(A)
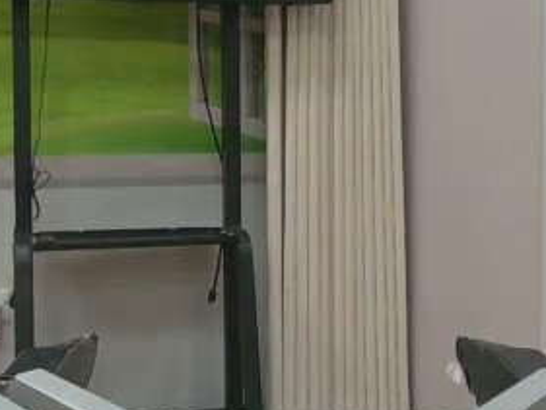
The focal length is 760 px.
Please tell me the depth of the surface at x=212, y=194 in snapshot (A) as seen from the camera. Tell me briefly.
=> Roughly 2.07 meters from the viewpoint.
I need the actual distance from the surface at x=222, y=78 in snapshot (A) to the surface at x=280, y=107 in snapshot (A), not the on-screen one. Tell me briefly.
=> I get 0.17 meters.
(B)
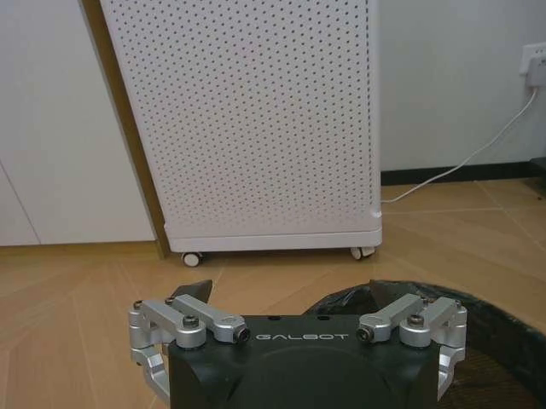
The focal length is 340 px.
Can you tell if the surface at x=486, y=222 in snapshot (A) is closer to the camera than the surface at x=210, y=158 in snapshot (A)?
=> Yes.
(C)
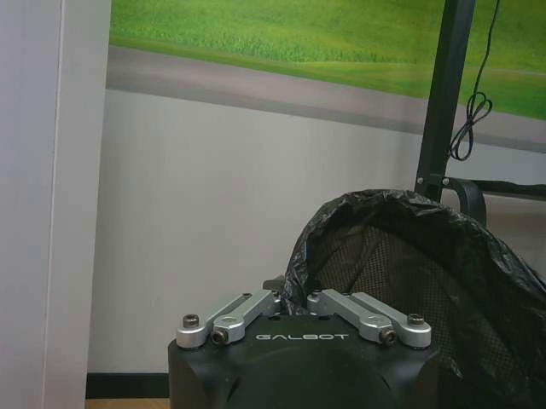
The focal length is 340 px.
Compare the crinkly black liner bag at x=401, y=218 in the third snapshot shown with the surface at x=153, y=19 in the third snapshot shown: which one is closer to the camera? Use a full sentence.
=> The crinkly black liner bag at x=401, y=218 in the third snapshot shown is the nearer one.
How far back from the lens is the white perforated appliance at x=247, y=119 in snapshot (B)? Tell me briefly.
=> Roughly 0.73 meters.
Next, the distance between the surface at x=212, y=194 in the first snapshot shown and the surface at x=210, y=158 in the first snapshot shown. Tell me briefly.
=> I'd say 0.10 meters.
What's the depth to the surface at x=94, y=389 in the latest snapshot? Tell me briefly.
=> About 0.75 meters.
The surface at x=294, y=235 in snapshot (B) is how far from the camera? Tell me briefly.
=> Somewhere near 0.84 meters.
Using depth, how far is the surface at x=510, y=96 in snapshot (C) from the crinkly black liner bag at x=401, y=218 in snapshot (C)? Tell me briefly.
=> Approximately 0.82 meters.
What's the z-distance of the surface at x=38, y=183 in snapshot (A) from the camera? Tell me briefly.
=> The depth is 1.94 meters.
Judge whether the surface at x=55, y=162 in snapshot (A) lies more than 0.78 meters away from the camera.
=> Yes.
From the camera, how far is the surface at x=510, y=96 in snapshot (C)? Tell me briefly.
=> Its depth is about 0.86 meters.
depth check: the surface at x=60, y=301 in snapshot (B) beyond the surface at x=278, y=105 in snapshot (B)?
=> Yes.
